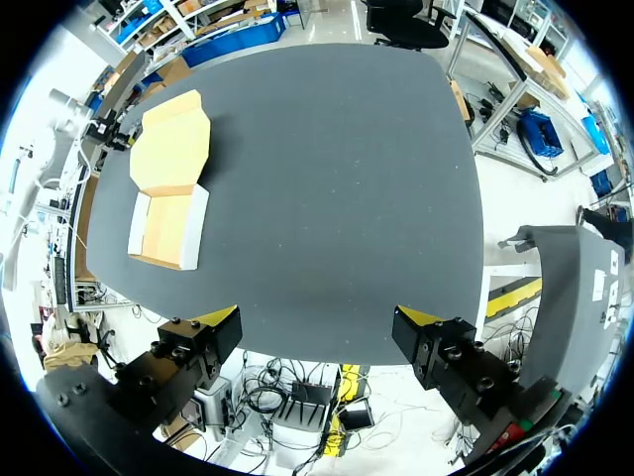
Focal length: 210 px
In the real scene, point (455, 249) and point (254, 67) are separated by 0.596 m, point to point.
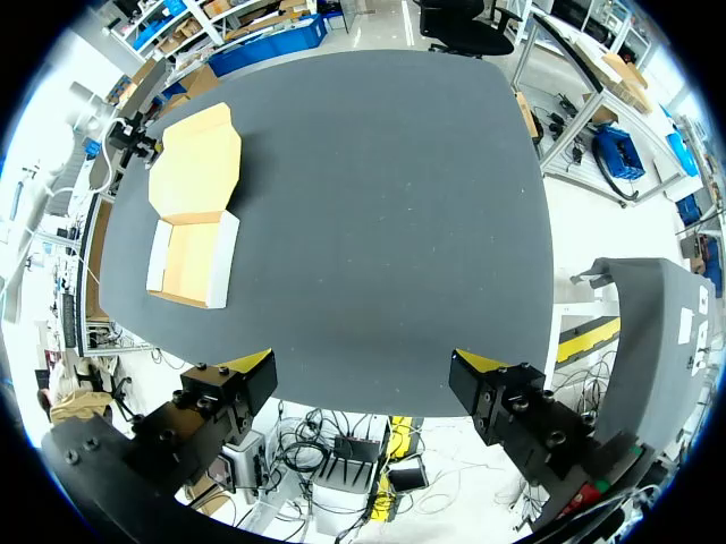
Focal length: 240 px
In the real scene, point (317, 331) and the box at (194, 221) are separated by 0.305 m, point to point.
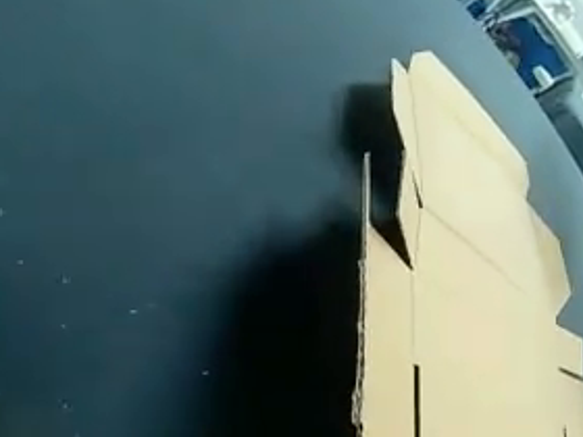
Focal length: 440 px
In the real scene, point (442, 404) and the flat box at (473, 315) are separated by 0.076 m, point to point.
